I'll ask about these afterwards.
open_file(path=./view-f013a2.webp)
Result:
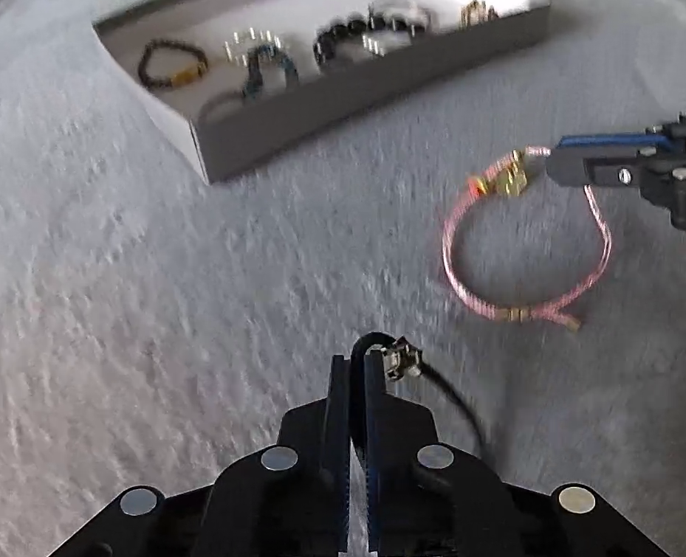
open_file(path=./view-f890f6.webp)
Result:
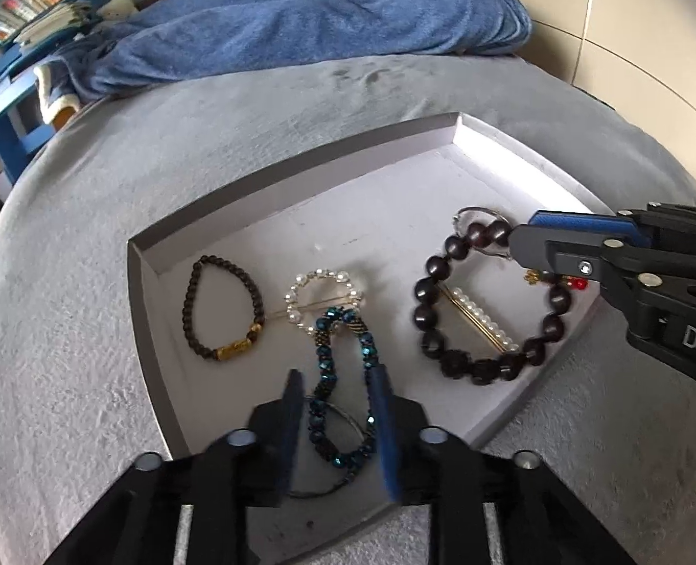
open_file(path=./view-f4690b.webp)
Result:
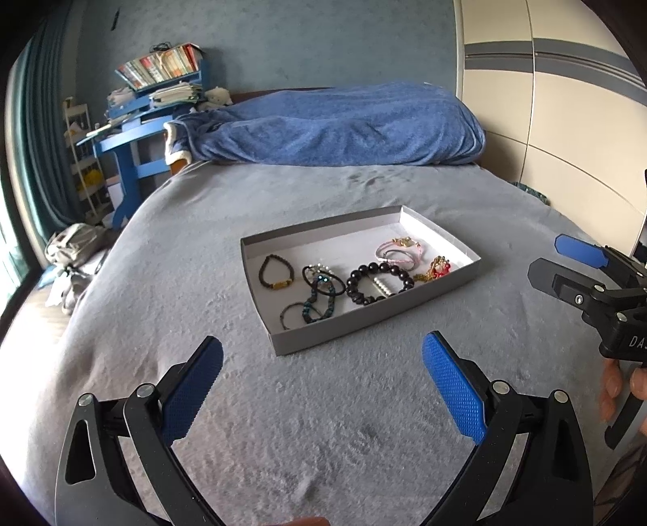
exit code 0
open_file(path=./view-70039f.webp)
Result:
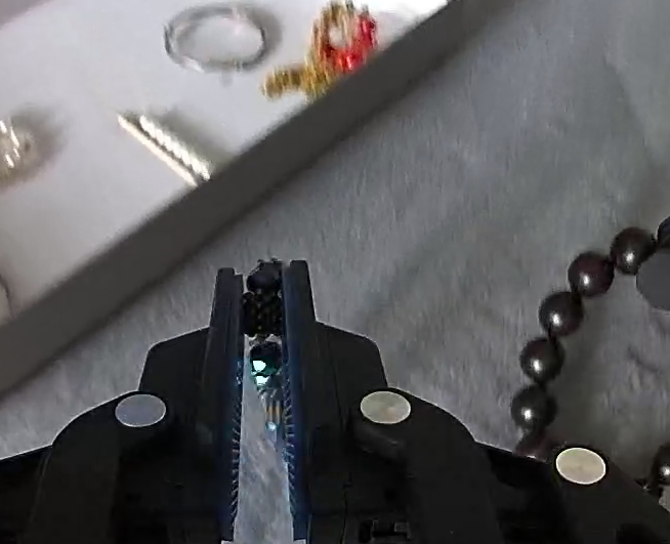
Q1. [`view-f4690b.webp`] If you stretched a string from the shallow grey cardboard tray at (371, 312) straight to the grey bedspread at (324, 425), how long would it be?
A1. 11.8 centimeters.

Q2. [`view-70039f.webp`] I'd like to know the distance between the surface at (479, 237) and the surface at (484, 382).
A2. 5.8 centimeters.

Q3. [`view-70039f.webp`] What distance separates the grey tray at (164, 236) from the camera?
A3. 19.1 centimeters.

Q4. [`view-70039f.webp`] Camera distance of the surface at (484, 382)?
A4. 20.0 centimeters.

